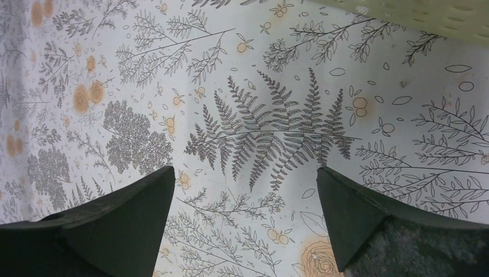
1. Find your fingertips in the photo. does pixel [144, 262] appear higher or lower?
lower
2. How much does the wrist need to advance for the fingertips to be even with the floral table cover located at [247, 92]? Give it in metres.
0.09
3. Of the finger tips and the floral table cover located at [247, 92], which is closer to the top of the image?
the floral table cover located at [247, 92]
